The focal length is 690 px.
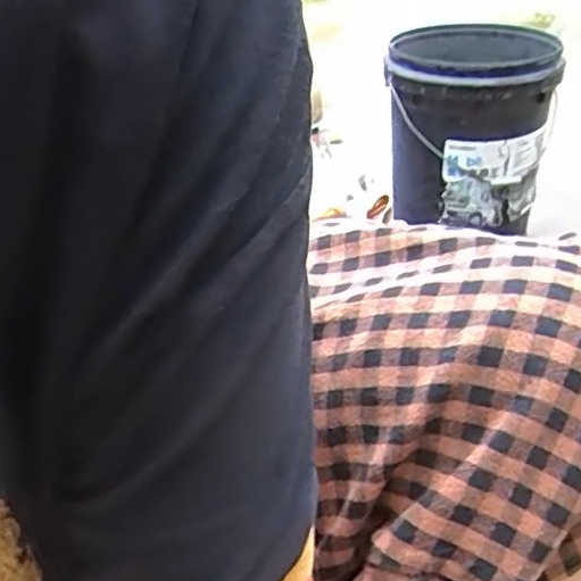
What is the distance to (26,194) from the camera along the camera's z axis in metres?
0.167

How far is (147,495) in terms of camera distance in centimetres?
21.2

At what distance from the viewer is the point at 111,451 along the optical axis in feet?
0.669

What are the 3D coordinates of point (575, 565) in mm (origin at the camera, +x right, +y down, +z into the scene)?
(125, 121, 300)

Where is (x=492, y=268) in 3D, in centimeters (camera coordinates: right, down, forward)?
(8.6, -0.9, 29.0)

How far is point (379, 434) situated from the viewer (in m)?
0.288

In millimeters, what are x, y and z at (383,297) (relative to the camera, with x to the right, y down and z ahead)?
(41, 3, 306)

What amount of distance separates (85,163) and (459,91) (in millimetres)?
1113

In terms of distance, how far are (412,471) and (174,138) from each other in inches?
7.15

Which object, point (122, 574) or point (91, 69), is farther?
point (122, 574)

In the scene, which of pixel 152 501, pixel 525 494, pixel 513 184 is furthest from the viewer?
pixel 513 184

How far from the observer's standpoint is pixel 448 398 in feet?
0.892

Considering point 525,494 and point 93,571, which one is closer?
point 93,571

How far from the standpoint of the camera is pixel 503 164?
4.155ft

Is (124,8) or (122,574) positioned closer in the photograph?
(124,8)

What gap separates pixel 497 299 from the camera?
27.7 centimetres

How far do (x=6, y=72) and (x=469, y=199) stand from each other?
1216mm

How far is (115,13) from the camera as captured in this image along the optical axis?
0.158 meters

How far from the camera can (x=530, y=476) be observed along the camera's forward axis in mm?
262

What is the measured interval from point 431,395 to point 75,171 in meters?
0.165

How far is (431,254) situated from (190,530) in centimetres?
17.0

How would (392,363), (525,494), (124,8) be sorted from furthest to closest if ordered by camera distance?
(392,363) → (525,494) → (124,8)

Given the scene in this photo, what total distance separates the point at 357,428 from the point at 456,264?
8.5cm
